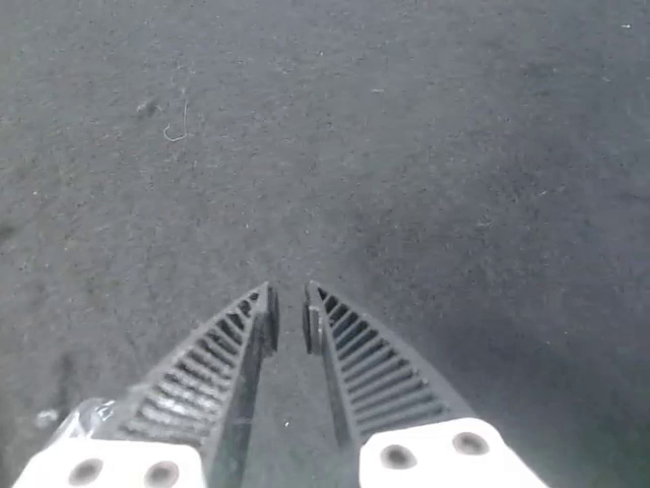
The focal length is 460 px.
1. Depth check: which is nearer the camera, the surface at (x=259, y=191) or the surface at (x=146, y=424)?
the surface at (x=146, y=424)
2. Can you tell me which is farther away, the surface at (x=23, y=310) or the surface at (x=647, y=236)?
the surface at (x=23, y=310)
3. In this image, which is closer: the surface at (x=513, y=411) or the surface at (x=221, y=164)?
the surface at (x=513, y=411)
